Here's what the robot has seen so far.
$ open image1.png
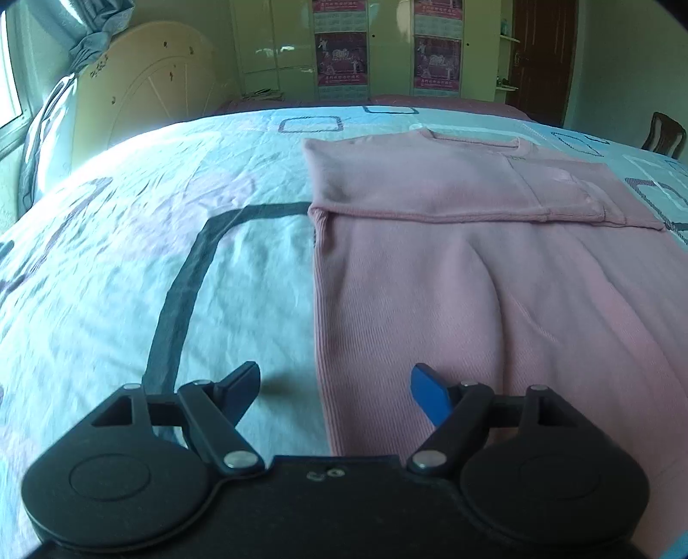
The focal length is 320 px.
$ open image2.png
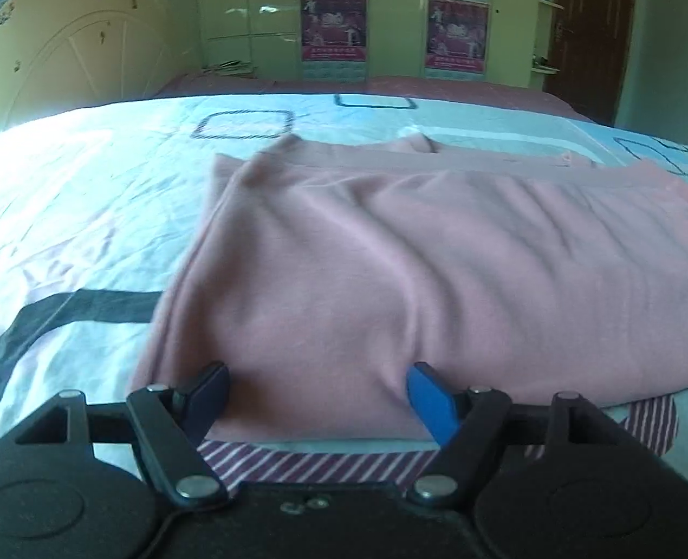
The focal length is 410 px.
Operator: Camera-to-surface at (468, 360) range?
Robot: about 167 mm
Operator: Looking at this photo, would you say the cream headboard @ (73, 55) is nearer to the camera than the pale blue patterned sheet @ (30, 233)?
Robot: no
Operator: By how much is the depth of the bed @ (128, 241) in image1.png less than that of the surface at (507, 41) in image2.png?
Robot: 1861 mm
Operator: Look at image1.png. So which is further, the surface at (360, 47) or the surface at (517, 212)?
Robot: the surface at (360, 47)
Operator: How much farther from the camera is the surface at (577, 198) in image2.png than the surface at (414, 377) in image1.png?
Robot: 148 mm
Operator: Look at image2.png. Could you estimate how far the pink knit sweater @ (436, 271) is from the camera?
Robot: about 203 mm
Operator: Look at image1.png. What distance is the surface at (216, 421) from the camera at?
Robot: about 74 mm
